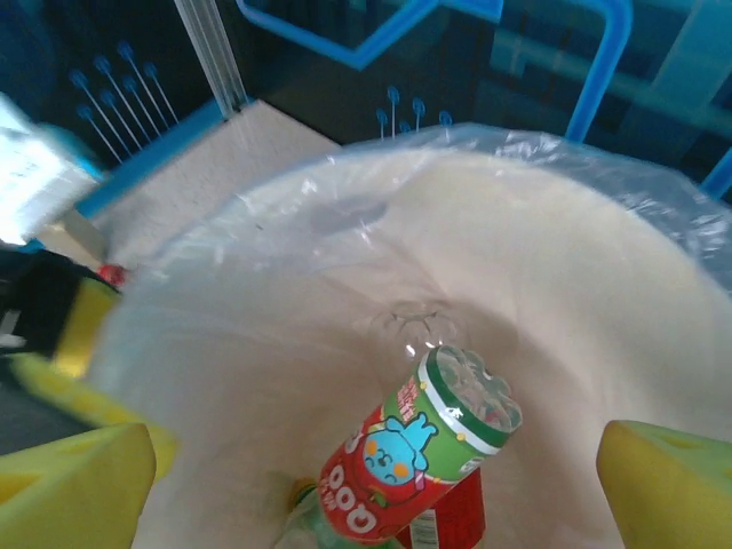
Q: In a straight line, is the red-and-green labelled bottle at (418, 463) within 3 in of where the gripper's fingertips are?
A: Nope.
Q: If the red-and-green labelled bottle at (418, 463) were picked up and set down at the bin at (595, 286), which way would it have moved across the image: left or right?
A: Right.
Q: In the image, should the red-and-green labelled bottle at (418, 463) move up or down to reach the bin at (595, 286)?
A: Up.
